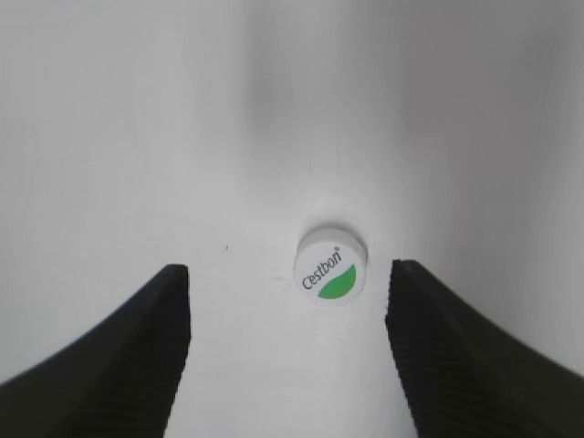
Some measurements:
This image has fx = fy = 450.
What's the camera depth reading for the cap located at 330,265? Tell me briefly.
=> The distance between the lens and the cap located at 330,265 is 0.187 m.
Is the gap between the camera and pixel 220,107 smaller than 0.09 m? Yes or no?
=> No
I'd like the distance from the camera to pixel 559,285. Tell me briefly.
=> Pixel 559,285 appears at a camera distance of 0.188 m.
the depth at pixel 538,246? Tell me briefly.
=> From the viewpoint of this photo, pixel 538,246 is 0.184 m away.
